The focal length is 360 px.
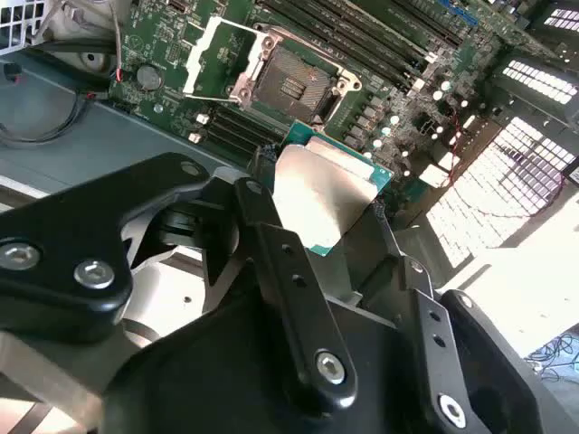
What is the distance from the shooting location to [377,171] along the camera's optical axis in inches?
6.12

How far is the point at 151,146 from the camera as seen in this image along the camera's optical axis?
0.31 m

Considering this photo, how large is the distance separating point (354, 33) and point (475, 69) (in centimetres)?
11.0

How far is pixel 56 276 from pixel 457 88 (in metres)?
0.33

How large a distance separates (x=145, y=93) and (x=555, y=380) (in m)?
2.63

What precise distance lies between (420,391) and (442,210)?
0.922ft

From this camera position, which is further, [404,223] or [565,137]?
[404,223]

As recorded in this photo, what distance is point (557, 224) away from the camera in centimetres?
21.0

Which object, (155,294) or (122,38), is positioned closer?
(122,38)

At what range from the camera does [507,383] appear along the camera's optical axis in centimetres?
8.8

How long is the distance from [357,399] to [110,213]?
6.4 centimetres

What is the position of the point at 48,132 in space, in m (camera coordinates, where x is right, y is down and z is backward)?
(-0.170, -0.059, -0.251)

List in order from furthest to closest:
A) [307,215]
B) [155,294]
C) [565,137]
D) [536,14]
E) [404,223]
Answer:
[155,294], [404,223], [536,14], [565,137], [307,215]

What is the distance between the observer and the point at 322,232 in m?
0.16

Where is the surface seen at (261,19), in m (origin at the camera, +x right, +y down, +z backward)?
(-0.022, -0.155, -0.282)

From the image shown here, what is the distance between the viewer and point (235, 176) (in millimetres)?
121

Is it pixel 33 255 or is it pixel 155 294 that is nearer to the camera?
pixel 33 255

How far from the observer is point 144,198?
0.285 ft

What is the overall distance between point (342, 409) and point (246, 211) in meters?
0.06

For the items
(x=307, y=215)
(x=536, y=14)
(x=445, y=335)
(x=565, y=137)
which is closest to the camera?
(x=445, y=335)

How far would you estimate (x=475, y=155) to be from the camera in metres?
0.31

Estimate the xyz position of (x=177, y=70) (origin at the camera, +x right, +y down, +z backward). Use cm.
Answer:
(-9.5, -12.4, -30.6)

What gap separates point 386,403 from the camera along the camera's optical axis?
2.76 inches
